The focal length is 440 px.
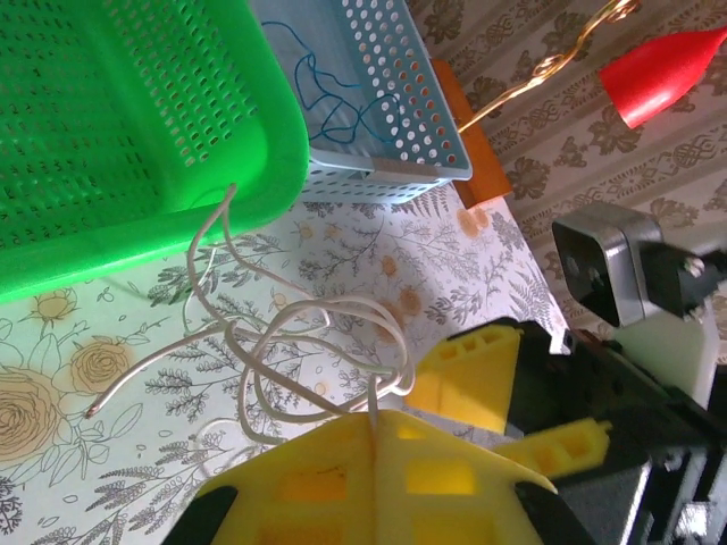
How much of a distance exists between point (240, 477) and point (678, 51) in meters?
0.623

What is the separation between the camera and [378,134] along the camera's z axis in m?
0.465

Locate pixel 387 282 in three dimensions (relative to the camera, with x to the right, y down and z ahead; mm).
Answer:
(19, 8, 403)

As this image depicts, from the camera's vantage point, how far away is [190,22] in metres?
0.260

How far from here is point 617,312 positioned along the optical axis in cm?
16.2

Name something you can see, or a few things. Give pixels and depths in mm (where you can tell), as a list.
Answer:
- pale cream cable (283,329)
- blue basket (399,169): 326 mm
- green basket (136,136): 279 mm
- blue cable (341,103)

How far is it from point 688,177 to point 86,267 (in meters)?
0.661

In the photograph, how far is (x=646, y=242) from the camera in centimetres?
15.2

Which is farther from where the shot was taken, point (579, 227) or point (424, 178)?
point (424, 178)

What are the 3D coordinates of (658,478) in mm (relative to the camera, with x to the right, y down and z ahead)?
(95, 67, 142)

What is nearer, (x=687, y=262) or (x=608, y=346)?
(x=687, y=262)

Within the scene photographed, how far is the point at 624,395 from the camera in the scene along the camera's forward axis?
0.562 ft

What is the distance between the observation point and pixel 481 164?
0.589 metres

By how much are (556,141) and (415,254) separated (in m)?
0.347

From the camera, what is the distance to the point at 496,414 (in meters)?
0.226

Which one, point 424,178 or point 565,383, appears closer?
point 565,383

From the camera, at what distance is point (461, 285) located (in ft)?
1.588

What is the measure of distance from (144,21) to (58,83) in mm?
64
